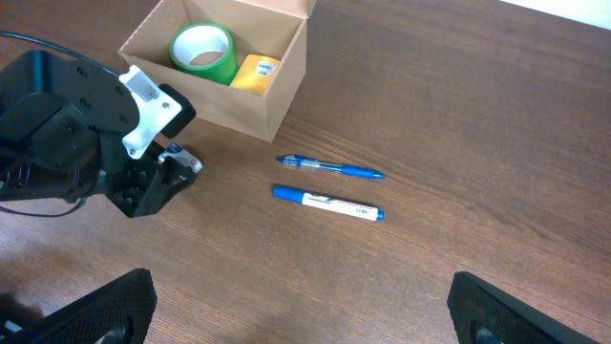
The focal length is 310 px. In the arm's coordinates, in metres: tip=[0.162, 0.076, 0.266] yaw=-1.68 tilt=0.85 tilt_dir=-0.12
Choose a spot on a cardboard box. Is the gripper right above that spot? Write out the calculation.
Cardboard box: at (265, 23)
Where the gripper would land: (299, 303)
Offset right in the picture: about -0.052 m
Offset up in the picture: about 0.355 m
Picture right, in the arm's axes = (cos(yaw), sin(yaw)) = (cos(-1.68), sin(-1.68)) = (-0.109, -0.994)
Picture up, in the arm's axes = (-sin(yaw), cos(yaw)) = (0.994, -0.109)
Move = offset right * picture right + offset up * picture up = -0.052 * (-0.109, -0.994) + 0.355 * (0.994, -0.109) = (0.359, 0.013) m
New position = tip + move = (0.162, 0.076) + (0.359, 0.013) = (0.521, 0.089) m
Length of the move = sqrt(0.359^2 + 0.013^2) = 0.359 m
Lined up (within 0.02 m)? 0.359 >= 0.02, so no
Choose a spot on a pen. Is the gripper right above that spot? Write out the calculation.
Pen: at (296, 161)
Where the gripper would land: (299, 303)
Offset right in the picture: about -0.007 m
Offset up in the picture: about 0.175 m
Picture right, in the arm's axes = (cos(yaw), sin(yaw)) = (cos(-1.68), sin(-1.68)) = (-0.109, -0.994)
Picture up, in the arm's axes = (-sin(yaw), cos(yaw)) = (0.994, -0.109)
Move = offset right * picture right + offset up * picture up = -0.007 * (-0.109, -0.994) + 0.175 * (0.994, -0.109) = (0.175, -0.012) m
New position = tip + move = (0.162, 0.076) + (0.175, -0.012) = (0.337, 0.064) m
Length of the move = sqrt(0.175^2 + (-0.012)^2) = 0.175 m
Lined up (within 0.02 m)? 0.175 >= 0.02, so no
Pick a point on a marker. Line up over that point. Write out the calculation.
Marker: at (369, 213)
Where the gripper would land: (299, 303)
Offset right in the picture: about 0.084 m
Offset up in the picture: about 0.103 m
Picture right, in the arm's axes = (cos(yaw), sin(yaw)) = (cos(-1.68), sin(-1.68)) = (-0.109, -0.994)
Picture up, in the arm's axes = (-sin(yaw), cos(yaw)) = (0.994, -0.109)
Move = offset right * picture right + offset up * picture up = 0.084 * (-0.109, -0.994) + 0.103 * (0.994, -0.109) = (0.093, -0.095) m
New position = tip + move = (0.162, 0.076) + (0.093, -0.095) = (0.255, -0.019) m
Length of the move = sqrt(0.093^2 + (-0.095)^2) = 0.133 m
Lined up already (within 0.02 m)? 0.133 >= 0.02, so no
